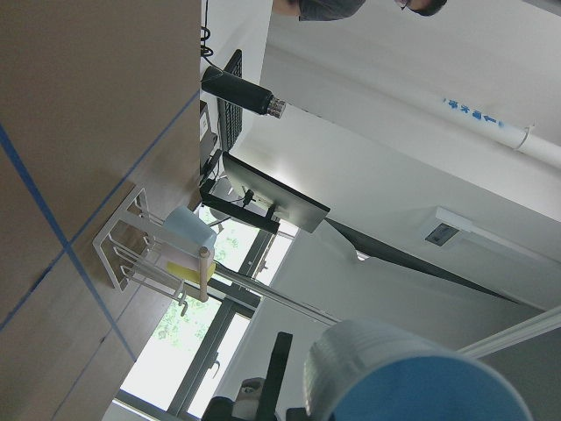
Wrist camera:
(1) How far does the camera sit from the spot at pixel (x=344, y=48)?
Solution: 8.6 feet
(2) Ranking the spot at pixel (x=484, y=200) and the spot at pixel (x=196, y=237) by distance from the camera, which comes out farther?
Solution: the spot at pixel (x=484, y=200)
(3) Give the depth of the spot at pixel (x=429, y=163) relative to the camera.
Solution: 7.7 feet
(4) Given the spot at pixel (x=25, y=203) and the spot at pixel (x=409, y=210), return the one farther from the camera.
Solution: the spot at pixel (x=409, y=210)
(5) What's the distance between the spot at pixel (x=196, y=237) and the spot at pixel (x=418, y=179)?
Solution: 6.7 feet
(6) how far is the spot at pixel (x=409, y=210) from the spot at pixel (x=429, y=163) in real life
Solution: 1.5 feet
